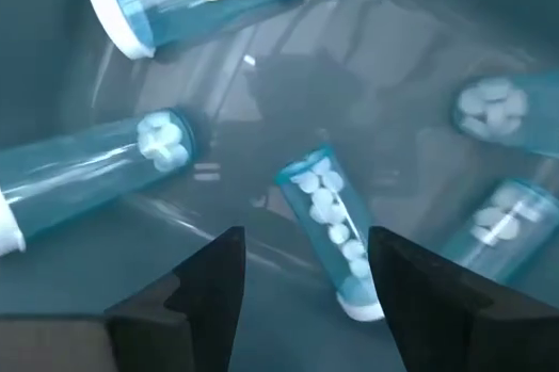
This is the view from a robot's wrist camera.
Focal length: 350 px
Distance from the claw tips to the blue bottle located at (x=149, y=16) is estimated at 0.084 m.
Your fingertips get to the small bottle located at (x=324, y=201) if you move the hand 0.007 m to the right, 0.006 m up and 0.020 m forward.
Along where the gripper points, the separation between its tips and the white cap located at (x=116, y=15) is 0.010 m.
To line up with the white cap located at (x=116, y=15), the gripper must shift left.
